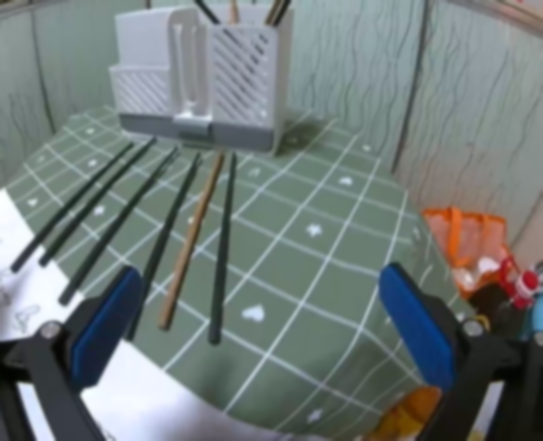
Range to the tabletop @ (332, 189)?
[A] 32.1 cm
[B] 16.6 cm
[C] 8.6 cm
A
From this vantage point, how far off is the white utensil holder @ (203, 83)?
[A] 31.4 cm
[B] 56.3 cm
A
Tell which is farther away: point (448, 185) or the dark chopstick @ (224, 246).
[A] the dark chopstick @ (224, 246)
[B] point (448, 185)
B
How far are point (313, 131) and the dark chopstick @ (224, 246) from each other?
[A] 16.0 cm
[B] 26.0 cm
B
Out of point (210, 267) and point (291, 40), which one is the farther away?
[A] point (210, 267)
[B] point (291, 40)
B
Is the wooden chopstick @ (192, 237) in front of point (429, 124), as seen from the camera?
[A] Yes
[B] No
A
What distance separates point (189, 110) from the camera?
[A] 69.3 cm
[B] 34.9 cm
B
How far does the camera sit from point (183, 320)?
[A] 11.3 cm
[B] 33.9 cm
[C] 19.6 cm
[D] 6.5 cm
C
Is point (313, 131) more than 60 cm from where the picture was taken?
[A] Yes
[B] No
B
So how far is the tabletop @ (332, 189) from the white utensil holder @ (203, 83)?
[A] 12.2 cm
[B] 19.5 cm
B
